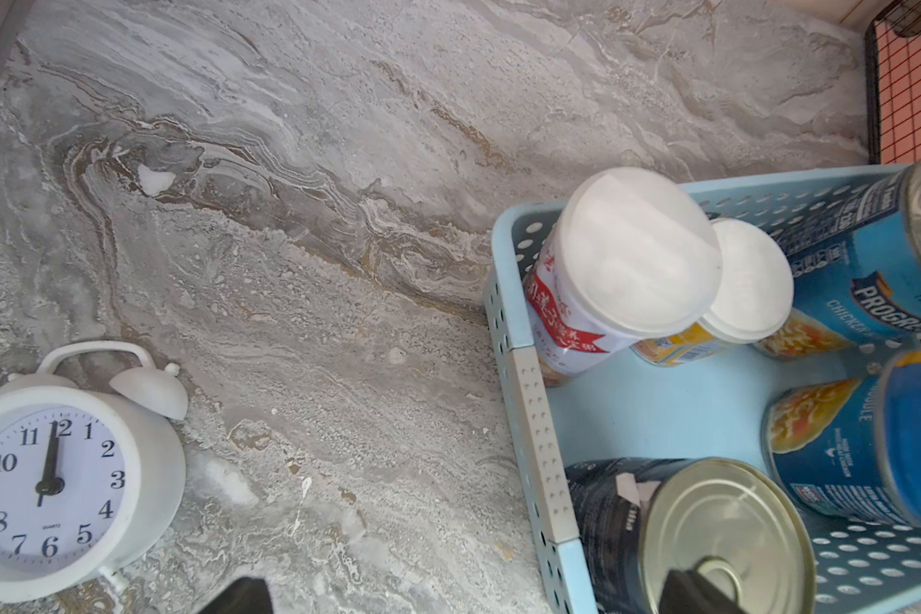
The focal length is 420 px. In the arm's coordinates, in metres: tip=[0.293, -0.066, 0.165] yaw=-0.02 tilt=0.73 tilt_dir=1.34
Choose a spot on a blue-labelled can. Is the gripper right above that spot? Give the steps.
Blue-labelled can: at (920, 259)
Spot straight below the gripper: (419, 508)
Gap right in the image ~ 0.223 m
Gap up in the image ~ 0.110 m
Image right, in the arm's axes = (cos(yaw), sin(yaw)) = (cos(-0.02), sin(-0.02)) = (1.000, -0.020)
Image up, in the arm's axes = (-sin(yaw), cos(yaw)) = (0.020, 1.000)
Move = gap right * image right + gap up * image up = 0.223 * (1.000, -0.020) + 0.110 * (0.020, 1.000) = (0.225, 0.106) m
Goal = tip + move = (0.293, -0.066) + (0.225, 0.106) = (0.518, 0.040) m
Distance to move = sqrt(0.225**2 + 0.106**2) = 0.249 m
Lined up (within 0.02 m)? 0.249 >= 0.02, so no
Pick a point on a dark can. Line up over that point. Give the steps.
Dark can: at (664, 515)
Spot straight below the gripper: (419, 508)
Gap right in the image ~ 0.083 m
Gap up in the image ~ 0.008 m
Image right, in the arm's axes = (cos(yaw), sin(yaw)) = (cos(-0.02), sin(-0.02)) = (1.000, -0.020)
Image up, in the arm's axes = (-sin(yaw), cos(yaw)) = (0.020, 1.000)
Move = gap right * image right + gap up * image up = 0.083 * (1.000, -0.020) + 0.008 * (0.020, 1.000) = (0.083, 0.006) m
Goal = tip + move = (0.293, -0.066) + (0.083, 0.006) = (0.376, -0.060) m
Distance to move = sqrt(0.083**2 + 0.006**2) = 0.083 m
Already lined up (within 0.02 m)? 0.083 >= 0.02, so no
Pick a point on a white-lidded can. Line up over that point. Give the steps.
White-lidded can: at (622, 280)
Spot straight below the gripper: (419, 508)
Gap right in the image ~ 0.064 m
Gap up in the image ~ 0.086 m
Image right, in the arm's axes = (cos(yaw), sin(yaw)) = (cos(-0.02), sin(-0.02)) = (1.000, -0.020)
Image up, in the arm's axes = (-sin(yaw), cos(yaw)) = (0.020, 1.000)
Move = gap right * image right + gap up * image up = 0.064 * (1.000, -0.020) + 0.086 * (0.020, 1.000) = (0.066, 0.085) m
Goal = tip + move = (0.293, -0.066) + (0.066, 0.085) = (0.359, 0.019) m
Distance to move = sqrt(0.066**2 + 0.085**2) = 0.108 m
Already lined up (within 0.02 m)? 0.108 >= 0.02, so no
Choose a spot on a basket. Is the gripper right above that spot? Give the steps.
Basket: at (639, 409)
Spot straight below the gripper: (419, 508)
Gap right in the image ~ 0.143 m
Gap up in the image ~ 0.056 m
Image right, in the arm's axes = (cos(yaw), sin(yaw)) = (cos(-0.02), sin(-0.02)) = (1.000, -0.020)
Image up, in the arm's axes = (-sin(yaw), cos(yaw)) = (0.020, 1.000)
Move = gap right * image right + gap up * image up = 0.143 * (1.000, -0.020) + 0.056 * (0.020, 1.000) = (0.144, 0.053) m
Goal = tip + move = (0.293, -0.066) + (0.144, 0.053) = (0.437, -0.013) m
Distance to move = sqrt(0.144**2 + 0.053**2) = 0.153 m
Lined up (within 0.02 m)? 0.153 >= 0.02, so no
